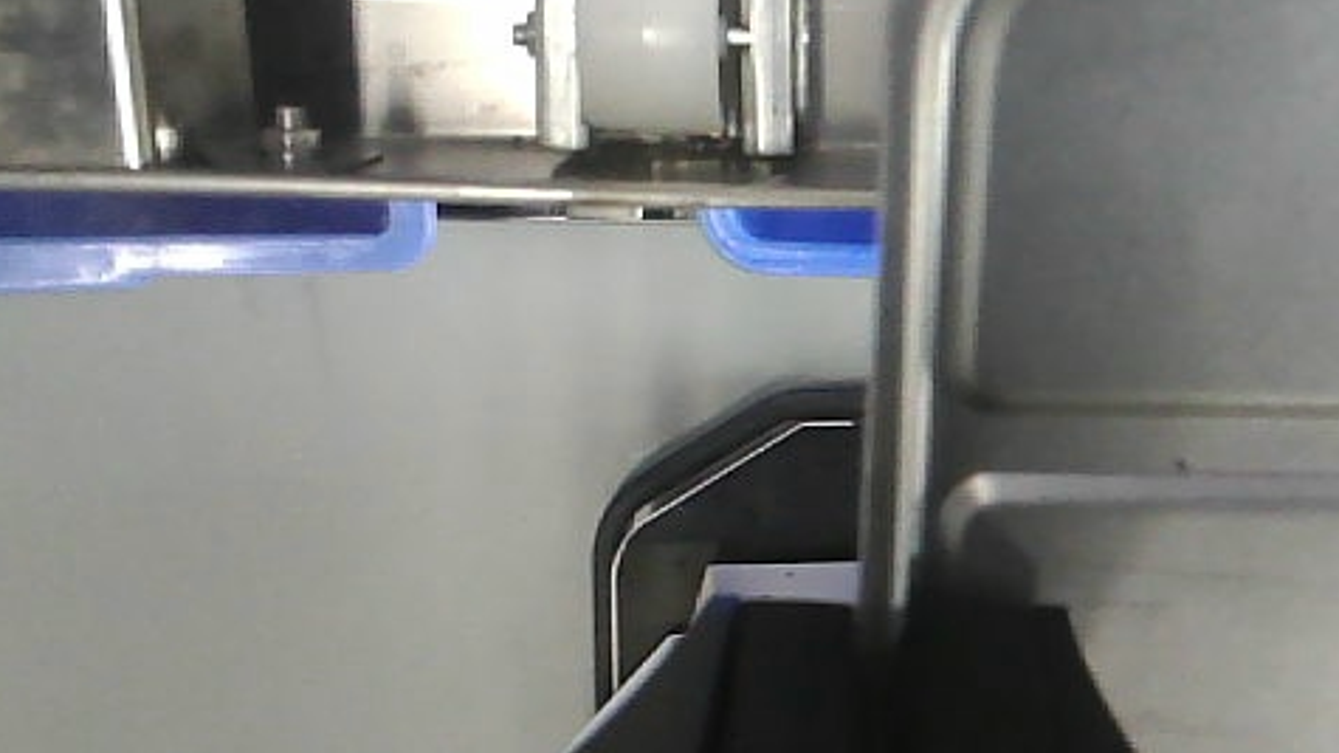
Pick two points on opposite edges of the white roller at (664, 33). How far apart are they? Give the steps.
Actual size ≈ 2.4 cm
Endpoints: (579, 33), (723, 33)
Apparent size = 723 - 579 = 144 px
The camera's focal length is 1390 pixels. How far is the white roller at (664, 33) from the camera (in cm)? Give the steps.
Distance from the camera = focal length * actual size / apparent size = 1390 * 2.4 / 144 = 23.2 cm
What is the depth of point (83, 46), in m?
0.210
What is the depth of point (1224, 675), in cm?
14.2
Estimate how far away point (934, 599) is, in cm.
11.9
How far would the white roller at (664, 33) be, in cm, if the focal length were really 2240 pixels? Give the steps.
Distance from the camera = focal length * actual size / apparent size = 2240 * 2.4 / 144 = 37.3 cm
